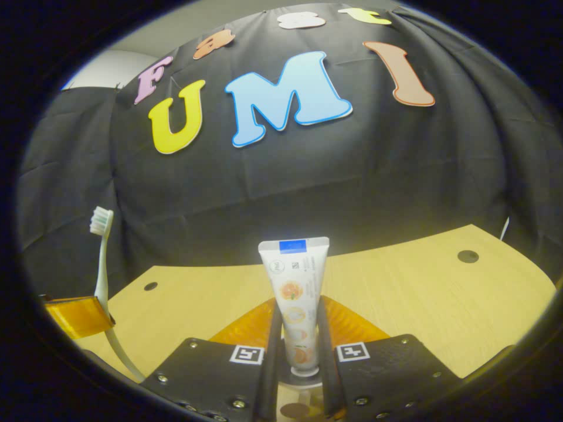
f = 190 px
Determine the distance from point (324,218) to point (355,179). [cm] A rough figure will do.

14 centimeters

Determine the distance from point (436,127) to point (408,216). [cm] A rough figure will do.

31 centimeters

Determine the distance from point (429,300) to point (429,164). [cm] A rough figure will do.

39 centimeters

